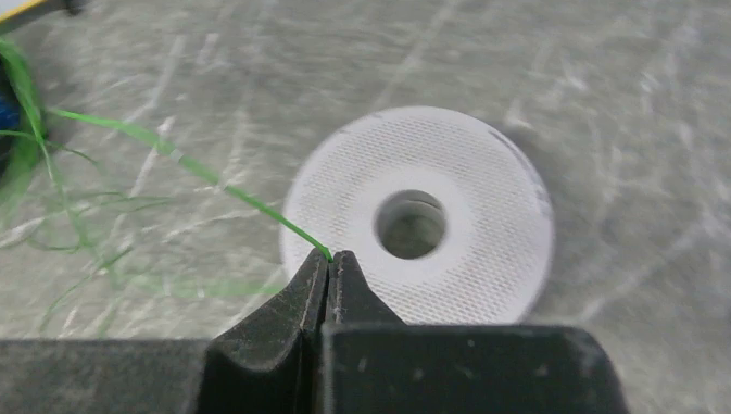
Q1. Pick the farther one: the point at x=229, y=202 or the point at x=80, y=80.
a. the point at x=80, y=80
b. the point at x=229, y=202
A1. a.

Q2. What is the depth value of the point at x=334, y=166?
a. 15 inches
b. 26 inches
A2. a.

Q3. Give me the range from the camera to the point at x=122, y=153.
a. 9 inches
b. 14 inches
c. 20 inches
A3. c.

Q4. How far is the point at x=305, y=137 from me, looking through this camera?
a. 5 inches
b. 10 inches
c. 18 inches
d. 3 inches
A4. c.

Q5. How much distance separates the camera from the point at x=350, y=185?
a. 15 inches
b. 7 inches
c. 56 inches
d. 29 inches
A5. a.

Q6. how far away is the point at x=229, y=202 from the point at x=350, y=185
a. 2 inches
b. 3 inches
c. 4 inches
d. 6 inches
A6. d.

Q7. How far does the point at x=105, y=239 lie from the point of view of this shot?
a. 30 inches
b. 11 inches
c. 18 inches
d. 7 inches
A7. c.

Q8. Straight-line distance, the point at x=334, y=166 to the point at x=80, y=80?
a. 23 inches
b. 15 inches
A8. b.

